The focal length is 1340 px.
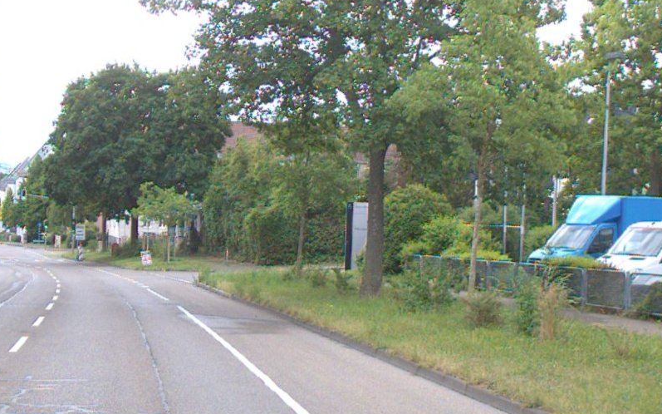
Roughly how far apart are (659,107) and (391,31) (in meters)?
22.1

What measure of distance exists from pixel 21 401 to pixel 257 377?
3.82 m

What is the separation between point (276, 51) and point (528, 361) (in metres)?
14.3

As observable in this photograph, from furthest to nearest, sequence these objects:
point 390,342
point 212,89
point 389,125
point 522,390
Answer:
point 212,89 > point 389,125 > point 390,342 > point 522,390

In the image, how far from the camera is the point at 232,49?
33693mm

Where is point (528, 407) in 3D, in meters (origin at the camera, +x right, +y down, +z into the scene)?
(1.84, 1.80, 12.91)

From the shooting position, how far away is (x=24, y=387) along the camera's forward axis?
14.3 m

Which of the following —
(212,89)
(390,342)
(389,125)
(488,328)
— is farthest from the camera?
(212,89)

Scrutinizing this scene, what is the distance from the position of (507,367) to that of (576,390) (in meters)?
2.51

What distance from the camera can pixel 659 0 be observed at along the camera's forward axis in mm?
14064

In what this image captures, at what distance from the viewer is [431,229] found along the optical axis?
153ft

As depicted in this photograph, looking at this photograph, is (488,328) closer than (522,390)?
No

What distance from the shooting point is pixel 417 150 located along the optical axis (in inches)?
1087

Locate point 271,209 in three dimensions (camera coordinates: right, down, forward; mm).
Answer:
(-3417, 147, 76504)

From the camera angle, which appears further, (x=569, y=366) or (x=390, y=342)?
(x=390, y=342)

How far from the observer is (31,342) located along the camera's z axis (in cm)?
2090

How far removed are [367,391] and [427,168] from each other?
530 inches

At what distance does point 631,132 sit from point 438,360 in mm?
32684

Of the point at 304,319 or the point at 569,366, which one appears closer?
the point at 569,366

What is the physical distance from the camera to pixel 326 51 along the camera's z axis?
96.9 feet

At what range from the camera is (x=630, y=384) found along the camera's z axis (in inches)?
542

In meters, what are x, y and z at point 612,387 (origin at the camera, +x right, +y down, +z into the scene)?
(2.68, 1.66, 13.31)

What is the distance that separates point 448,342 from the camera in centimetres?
1911
